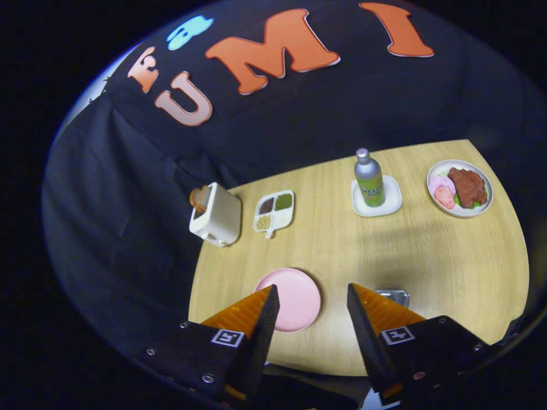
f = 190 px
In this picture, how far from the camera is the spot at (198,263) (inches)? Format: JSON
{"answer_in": 29.3}
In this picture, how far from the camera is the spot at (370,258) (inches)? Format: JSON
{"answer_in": 15.2}
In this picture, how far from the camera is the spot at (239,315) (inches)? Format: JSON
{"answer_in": 3.7}
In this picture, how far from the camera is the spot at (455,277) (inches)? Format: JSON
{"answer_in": 9.0}
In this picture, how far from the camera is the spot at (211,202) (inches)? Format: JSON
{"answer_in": 24.3}
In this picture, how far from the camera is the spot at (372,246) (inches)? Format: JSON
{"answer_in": 15.7}
